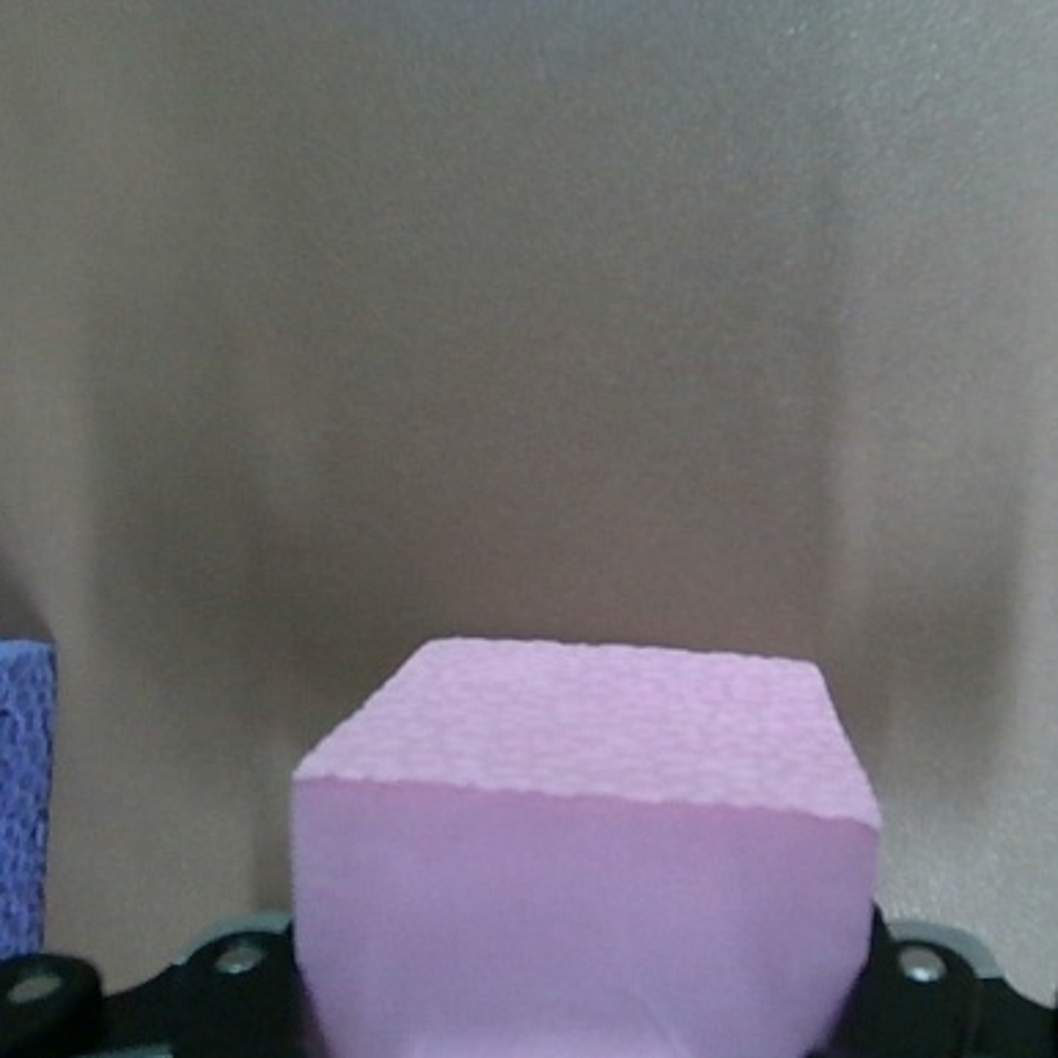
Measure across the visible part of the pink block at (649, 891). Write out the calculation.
True span ≈ 5.7 cm
Edges: (295, 891), (872, 891)
Span in the image = 872 - 295 = 577 px
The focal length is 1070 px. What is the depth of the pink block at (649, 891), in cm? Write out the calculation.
Depth = focal length · true span / span in the image = 1070 · 5.7 / 577 = 10.6 cm
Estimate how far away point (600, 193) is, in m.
0.161
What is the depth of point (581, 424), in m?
0.164
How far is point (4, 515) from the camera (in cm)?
17.2
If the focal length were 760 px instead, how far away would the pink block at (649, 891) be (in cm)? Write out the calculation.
Depth = focal length · true span / span in the image = 760 · 5.7 / 577 = 7.5 cm
